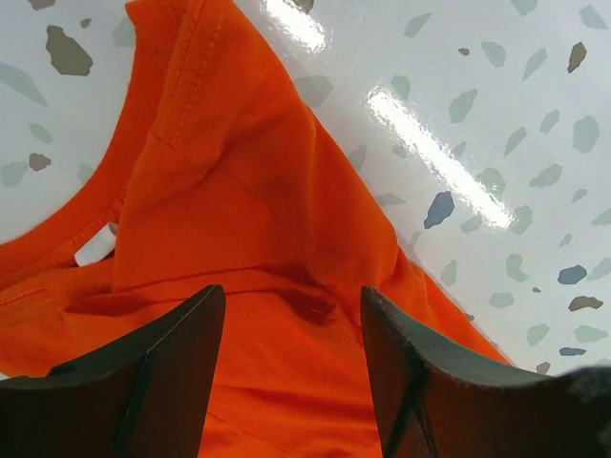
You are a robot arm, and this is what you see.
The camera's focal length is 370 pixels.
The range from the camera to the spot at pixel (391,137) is eighteen centimetres.
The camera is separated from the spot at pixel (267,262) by twenty centimetres.
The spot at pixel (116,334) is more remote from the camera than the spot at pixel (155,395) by ten centimetres.
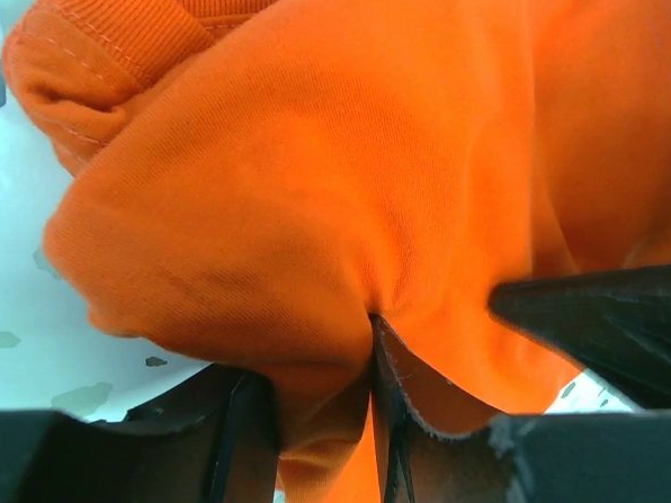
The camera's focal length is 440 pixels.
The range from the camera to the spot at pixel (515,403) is nineteen centimetres.
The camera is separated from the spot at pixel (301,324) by ten centimetres.
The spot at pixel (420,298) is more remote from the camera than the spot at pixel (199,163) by four centimetres.
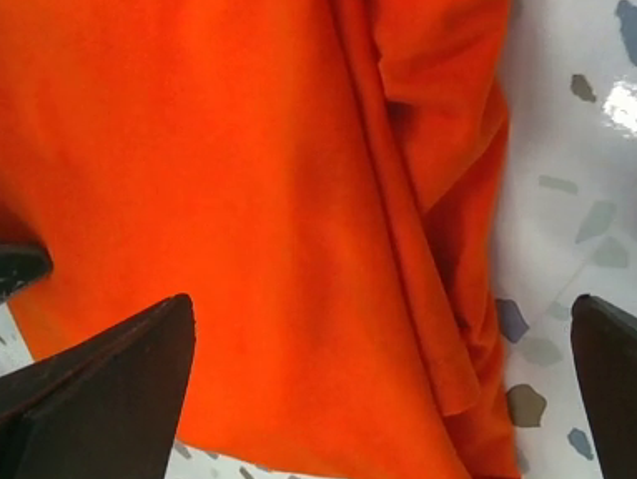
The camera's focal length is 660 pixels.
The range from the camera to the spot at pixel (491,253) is nineteen centimetres.
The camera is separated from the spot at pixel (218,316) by twenty-two centimetres.
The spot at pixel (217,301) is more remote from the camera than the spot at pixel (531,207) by four centimetres.
